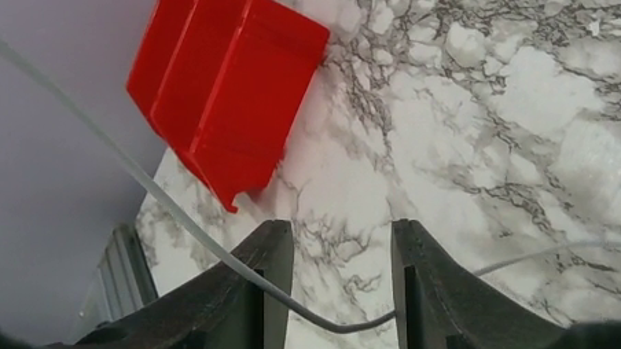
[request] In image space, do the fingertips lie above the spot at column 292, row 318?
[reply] yes
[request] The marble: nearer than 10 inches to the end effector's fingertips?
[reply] yes
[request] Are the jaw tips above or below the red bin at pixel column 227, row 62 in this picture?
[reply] below
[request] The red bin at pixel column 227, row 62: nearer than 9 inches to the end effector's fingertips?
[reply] no
